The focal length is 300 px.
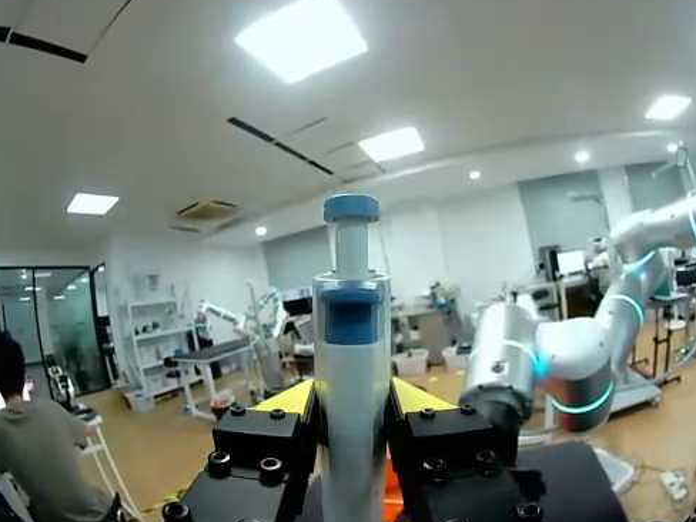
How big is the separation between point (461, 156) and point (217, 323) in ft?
15.784

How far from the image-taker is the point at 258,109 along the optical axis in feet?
6.648

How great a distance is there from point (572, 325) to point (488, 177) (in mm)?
4589

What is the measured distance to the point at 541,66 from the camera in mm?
1663

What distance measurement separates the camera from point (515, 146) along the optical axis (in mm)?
3170

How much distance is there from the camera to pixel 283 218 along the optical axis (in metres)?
4.920

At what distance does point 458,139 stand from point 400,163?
844 millimetres

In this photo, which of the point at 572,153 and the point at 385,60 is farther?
the point at 572,153

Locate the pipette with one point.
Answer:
(351,338)

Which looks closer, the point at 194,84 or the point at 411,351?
the point at 194,84

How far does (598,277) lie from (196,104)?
499.2 centimetres

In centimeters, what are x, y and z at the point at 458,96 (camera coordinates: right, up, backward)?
(93.9, 141.4, -219.5)

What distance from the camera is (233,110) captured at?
6.371 ft

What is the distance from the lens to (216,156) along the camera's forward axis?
2.558 m

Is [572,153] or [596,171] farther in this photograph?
[596,171]

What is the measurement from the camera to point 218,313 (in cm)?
265.4

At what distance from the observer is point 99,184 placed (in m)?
2.255

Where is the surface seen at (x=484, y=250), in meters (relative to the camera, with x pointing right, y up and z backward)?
(2.312, 0.190, -4.795)
